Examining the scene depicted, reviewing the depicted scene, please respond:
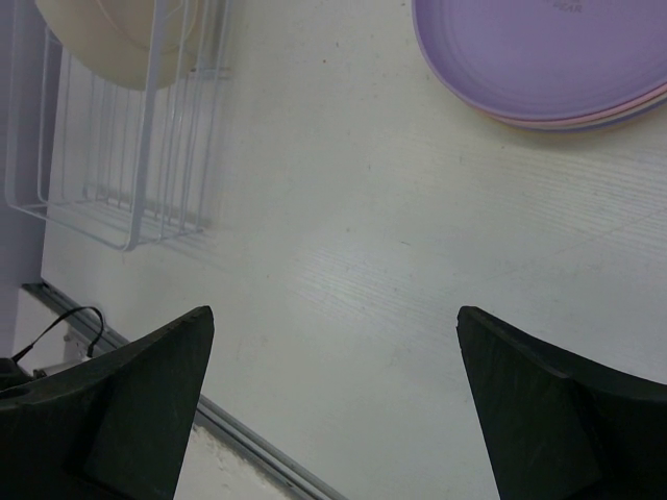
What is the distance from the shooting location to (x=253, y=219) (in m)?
0.477

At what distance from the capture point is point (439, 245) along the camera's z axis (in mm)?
360

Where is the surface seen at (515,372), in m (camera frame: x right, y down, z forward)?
(0.044, 0.030, 0.102)

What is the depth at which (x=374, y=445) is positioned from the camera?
40.0 centimetres

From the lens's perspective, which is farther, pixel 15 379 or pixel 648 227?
pixel 15 379

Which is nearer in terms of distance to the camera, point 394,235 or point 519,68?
point 519,68

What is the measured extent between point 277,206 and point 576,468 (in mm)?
408

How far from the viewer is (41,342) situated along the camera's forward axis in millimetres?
756

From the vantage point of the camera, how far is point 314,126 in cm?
42.9

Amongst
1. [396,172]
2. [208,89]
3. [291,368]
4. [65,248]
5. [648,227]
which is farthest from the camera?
[65,248]

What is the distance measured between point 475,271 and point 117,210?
54.3cm

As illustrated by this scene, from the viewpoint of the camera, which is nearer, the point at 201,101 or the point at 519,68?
the point at 519,68

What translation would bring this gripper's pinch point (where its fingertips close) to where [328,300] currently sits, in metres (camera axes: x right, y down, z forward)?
(-0.008, 0.026, 0.276)

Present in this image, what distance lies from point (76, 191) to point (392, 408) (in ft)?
2.088

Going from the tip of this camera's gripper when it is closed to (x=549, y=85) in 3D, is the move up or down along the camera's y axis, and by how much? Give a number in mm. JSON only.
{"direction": "up", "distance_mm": 135}

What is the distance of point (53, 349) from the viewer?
0.730 meters

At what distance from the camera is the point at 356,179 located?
403mm

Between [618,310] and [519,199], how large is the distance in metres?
0.107

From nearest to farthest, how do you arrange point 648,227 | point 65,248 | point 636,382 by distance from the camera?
point 636,382 < point 648,227 < point 65,248

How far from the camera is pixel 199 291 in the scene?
1.747 ft

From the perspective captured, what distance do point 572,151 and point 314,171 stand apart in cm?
23.7

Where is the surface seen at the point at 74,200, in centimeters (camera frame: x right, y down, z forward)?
(-45.4, -9.0, 69.7)

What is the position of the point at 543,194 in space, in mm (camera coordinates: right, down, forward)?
(158, -45, 315)

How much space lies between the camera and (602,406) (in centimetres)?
6.8

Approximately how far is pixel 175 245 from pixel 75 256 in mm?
280

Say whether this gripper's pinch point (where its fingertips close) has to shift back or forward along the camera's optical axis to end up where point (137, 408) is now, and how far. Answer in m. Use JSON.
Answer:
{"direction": "back", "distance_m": 0.056}

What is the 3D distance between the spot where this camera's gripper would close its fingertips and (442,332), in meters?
0.237
